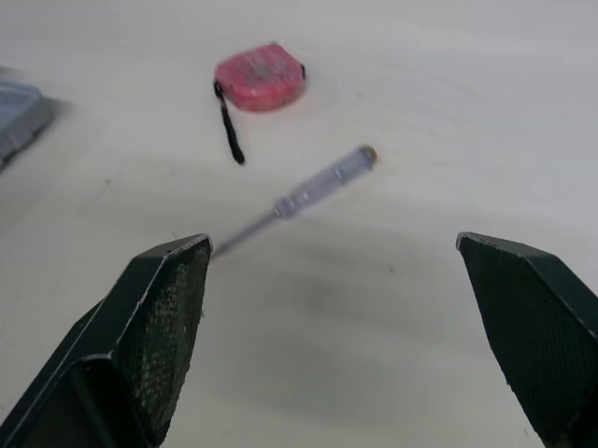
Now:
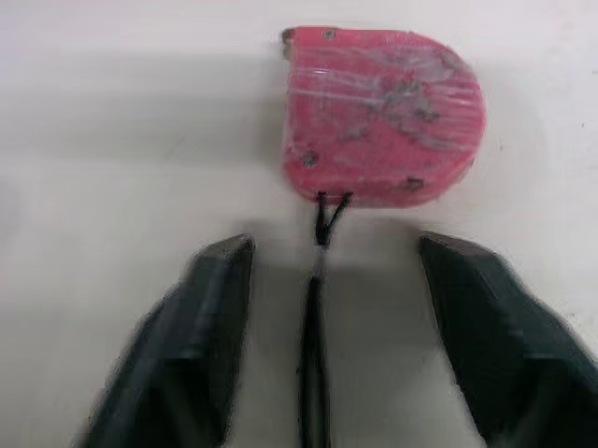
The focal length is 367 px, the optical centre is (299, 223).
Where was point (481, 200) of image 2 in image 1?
[282, 138]
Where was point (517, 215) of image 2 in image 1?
[295, 145]
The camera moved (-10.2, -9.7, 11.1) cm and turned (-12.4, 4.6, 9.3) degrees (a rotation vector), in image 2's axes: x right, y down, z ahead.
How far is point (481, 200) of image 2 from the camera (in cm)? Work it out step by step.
Match in image 1: (282, 138)
Lens distortion: small
With the camera's turn undone = (282, 138) rotated by (12.4, -4.6, -9.3) degrees = (228, 54)
Shift in x = 228 − 481 = -253 px
Pixels from centre = 228 − 299 = -71 px
Depth = (focal length × move right − pixels from centre × move ahead) / shift = (367 × (-10.2) − (-71) × 11.1) / (-253) = (-3743.4 − (-788.1)) / (-253) = -2955.3 / (-253) = 11.7 cm
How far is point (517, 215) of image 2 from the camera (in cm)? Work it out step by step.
Match in image 1: (295, 145)
Lens distortion: small
With the camera's turn undone = (295, 145) rotated by (12.4, -4.6, -9.3) degrees = (244, 61)
Shift in x = 244 − 517 = -273 px
Pixels from centre = 244 − 299 = -55 px
Depth = (focal length × move right − pixels from centre × move ahead) / shift = (367 × (-10.2) − (-55) × 11.1) / (-273) = (-3743.4 − (-610.5)) / (-273) = -3132.9 / (-273) = 11.5 cm
